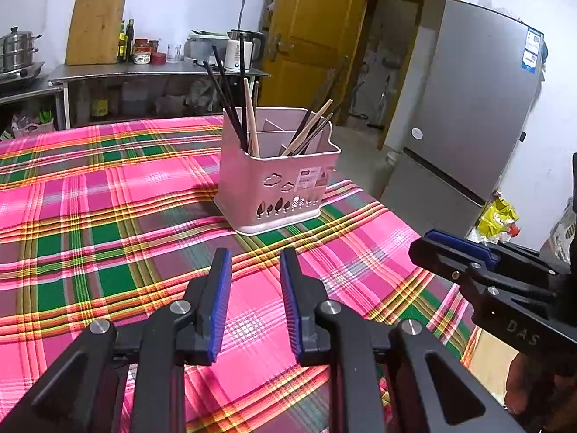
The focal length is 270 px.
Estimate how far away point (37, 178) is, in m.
0.34
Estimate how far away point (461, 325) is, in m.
0.25
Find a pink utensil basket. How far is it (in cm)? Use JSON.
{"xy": [267, 193], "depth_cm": 32.8}
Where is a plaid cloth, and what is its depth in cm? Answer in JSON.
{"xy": [65, 228], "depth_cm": 28.1}
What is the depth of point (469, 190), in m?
0.88
